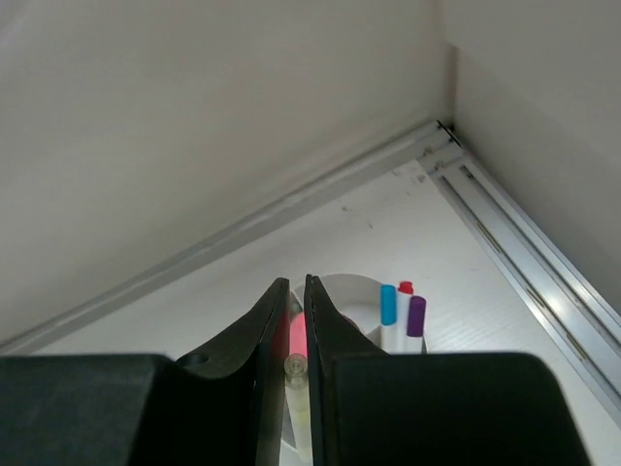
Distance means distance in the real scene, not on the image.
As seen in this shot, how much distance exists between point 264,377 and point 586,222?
1.299ft

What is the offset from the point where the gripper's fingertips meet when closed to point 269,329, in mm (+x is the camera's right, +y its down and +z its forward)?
(-5, 3, -58)

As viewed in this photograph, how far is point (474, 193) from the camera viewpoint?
45.7 centimetres

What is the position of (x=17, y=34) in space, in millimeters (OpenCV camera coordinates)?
(-220, -150, 284)

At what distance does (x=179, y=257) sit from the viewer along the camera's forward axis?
0.54 metres

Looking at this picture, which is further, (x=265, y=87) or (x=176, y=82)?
(x=265, y=87)

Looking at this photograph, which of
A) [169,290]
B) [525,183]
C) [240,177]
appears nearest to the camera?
[525,183]

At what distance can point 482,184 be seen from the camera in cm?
46.1

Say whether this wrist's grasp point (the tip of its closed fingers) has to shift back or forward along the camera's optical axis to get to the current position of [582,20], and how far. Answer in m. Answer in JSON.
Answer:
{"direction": "forward", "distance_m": 0.100}

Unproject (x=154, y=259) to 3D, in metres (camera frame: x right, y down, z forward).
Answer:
(-0.222, 0.034, 0.539)

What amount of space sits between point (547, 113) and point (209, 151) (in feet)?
1.11

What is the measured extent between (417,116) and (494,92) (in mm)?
128

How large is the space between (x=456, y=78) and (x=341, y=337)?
1.525 feet

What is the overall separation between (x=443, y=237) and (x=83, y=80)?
0.38 m

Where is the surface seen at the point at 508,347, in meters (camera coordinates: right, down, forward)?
(0.185, 0.105, 0.358)

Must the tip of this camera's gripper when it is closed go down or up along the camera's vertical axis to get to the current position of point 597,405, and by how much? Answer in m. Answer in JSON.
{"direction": "down", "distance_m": 0.122}

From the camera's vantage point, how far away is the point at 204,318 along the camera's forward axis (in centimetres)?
47.5

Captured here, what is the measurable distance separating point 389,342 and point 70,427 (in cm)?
27.7

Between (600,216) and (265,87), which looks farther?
(265,87)

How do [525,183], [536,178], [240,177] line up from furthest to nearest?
[240,177] → [525,183] → [536,178]

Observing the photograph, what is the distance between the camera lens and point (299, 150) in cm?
48.3

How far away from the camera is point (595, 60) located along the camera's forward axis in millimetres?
256

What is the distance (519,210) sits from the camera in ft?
1.44

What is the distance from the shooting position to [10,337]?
559 mm

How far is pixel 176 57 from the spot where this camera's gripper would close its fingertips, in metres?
0.28

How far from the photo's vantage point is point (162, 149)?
0.41 meters

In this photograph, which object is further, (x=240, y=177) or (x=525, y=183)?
(x=240, y=177)
